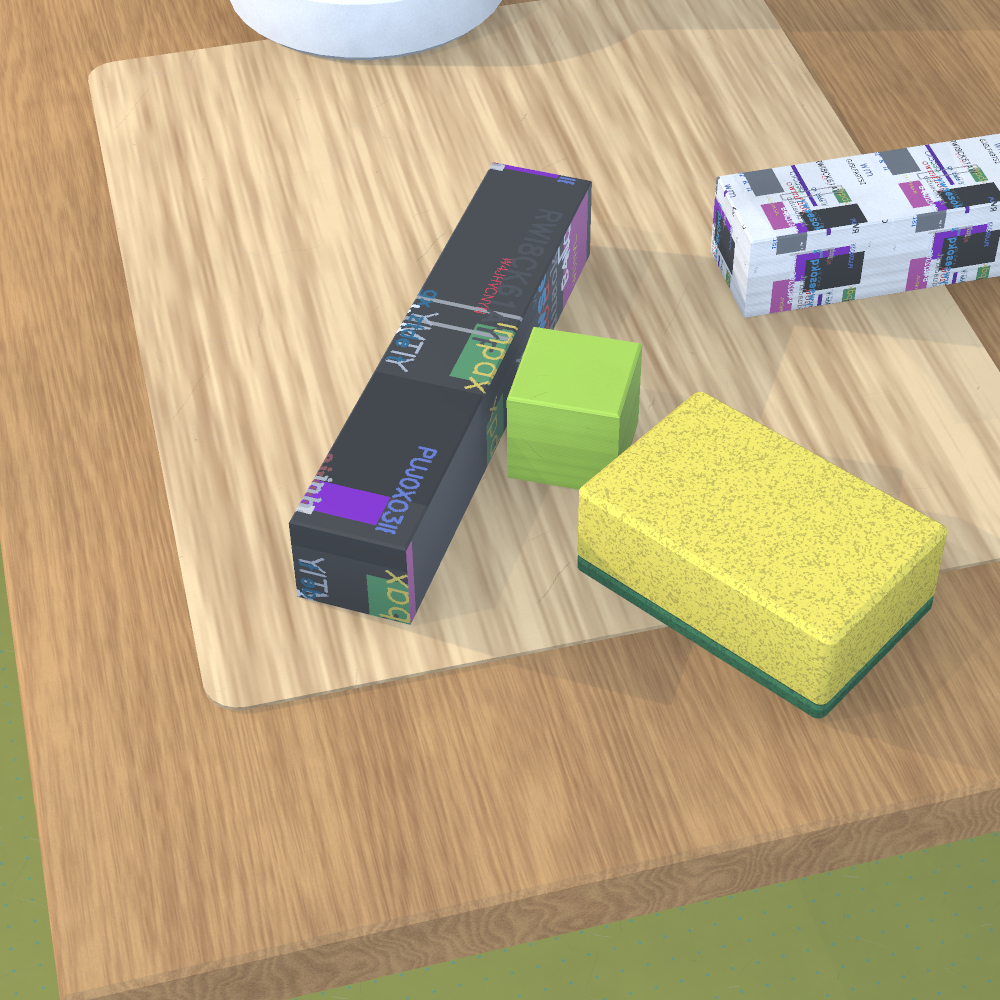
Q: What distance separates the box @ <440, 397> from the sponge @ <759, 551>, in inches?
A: About 5.0 inches
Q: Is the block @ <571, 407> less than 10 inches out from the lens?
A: No
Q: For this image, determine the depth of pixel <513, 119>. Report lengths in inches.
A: About 34.9 inches
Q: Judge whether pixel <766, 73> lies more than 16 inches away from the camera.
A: Yes
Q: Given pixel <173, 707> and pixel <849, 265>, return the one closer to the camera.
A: Pixel <173, 707>
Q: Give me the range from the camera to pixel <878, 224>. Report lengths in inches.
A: About 30.4 inches
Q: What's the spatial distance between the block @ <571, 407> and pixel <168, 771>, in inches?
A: About 7.2 inches
